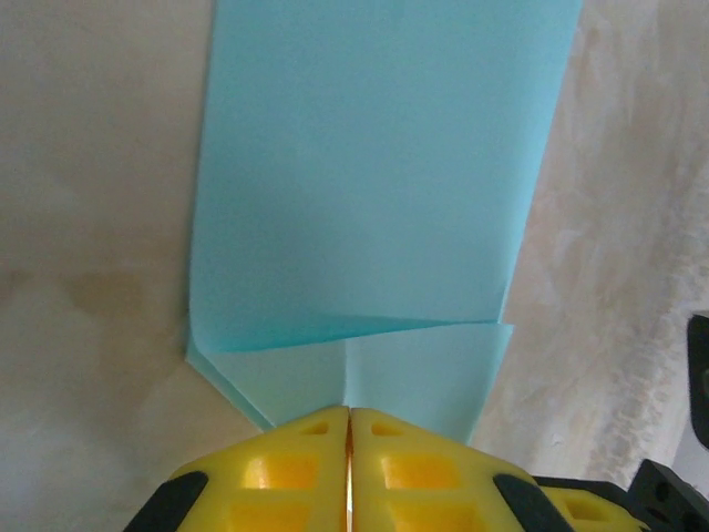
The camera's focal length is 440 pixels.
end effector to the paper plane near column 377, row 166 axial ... 0.02 m.
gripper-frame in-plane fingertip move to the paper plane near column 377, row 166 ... 0.01 m right / 0.05 m up.
